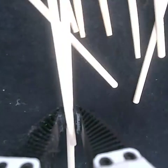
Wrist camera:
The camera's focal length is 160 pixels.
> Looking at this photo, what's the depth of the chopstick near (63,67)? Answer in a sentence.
The estimated depth of the chopstick near (63,67) from the camera is 11.1 cm.
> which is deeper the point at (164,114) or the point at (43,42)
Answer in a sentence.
In this photo, of the point at (164,114) and the point at (43,42), the more distant one is the point at (164,114).
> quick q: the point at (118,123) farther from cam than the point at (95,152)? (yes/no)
yes
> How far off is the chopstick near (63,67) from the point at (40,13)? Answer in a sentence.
The vector from the point at (40,13) to the chopstick near (63,67) has a length of 4.0 cm.
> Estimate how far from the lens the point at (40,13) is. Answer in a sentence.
The depth of the point at (40,13) is 11.0 cm.
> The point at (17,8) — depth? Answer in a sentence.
The distance from the camera to the point at (17,8) is 10.6 cm.
